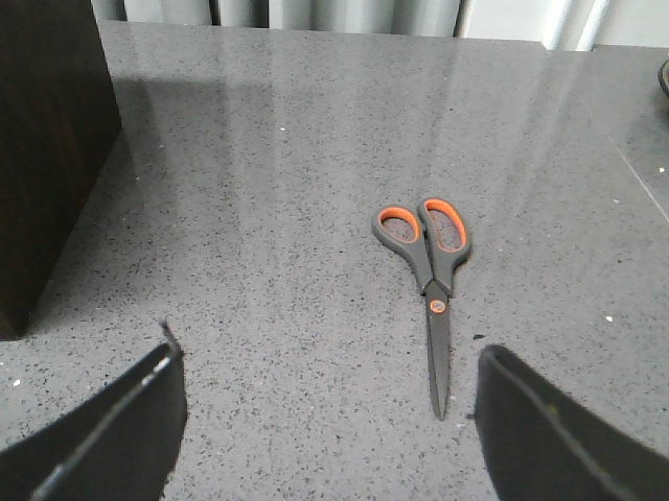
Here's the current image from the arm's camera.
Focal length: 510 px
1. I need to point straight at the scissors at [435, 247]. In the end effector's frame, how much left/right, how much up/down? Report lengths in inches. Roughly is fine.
It's 3 inches right and 3 inches down.
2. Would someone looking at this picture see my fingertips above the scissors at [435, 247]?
No.
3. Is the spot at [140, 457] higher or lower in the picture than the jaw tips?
The spot at [140, 457] is lower in the picture.
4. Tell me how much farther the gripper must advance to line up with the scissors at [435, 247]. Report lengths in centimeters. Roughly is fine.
Roughly 26 centimeters ahead of the tips.
